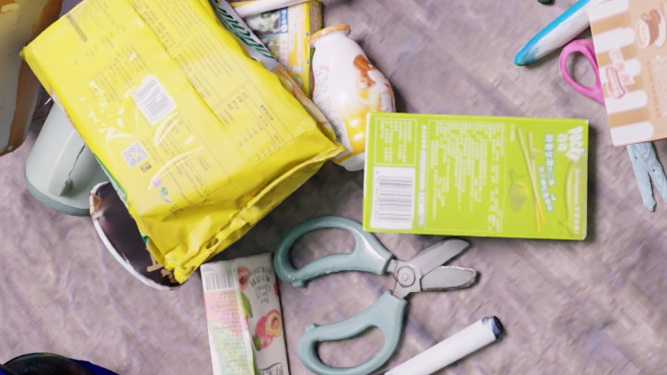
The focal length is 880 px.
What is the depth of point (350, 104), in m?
0.641
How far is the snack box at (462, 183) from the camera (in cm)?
61.9
